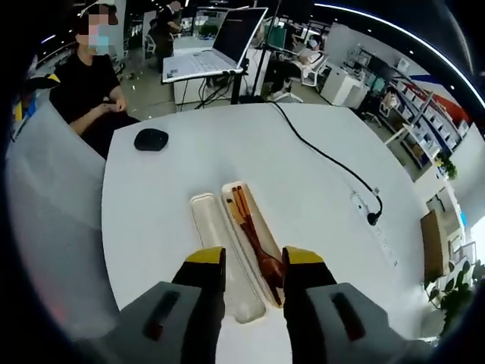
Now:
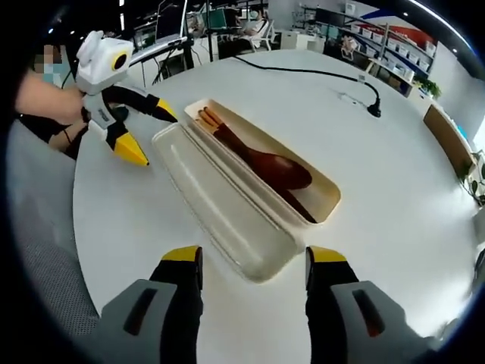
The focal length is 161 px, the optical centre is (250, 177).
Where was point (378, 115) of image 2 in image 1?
[373, 224]
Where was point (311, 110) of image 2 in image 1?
[318, 213]
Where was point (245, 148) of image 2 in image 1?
[259, 248]
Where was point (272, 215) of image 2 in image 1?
[258, 292]
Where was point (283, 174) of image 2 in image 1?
[273, 274]
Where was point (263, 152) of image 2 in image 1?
[268, 251]
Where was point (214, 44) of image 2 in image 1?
[266, 61]
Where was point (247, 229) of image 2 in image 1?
[242, 295]
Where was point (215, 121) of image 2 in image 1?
[244, 210]
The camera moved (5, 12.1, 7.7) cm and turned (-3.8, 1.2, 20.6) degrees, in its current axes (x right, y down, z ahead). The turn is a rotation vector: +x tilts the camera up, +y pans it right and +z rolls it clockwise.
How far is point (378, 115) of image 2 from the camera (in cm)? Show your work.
Match in image 1: (373, 224)
Lens distortion: too large to triangulate
Depth by eye ≈ 25.7 cm
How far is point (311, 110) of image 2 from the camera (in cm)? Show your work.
Match in image 1: (318, 213)
Lens distortion: too large to triangulate
Depth by eye ≈ 25.4 cm
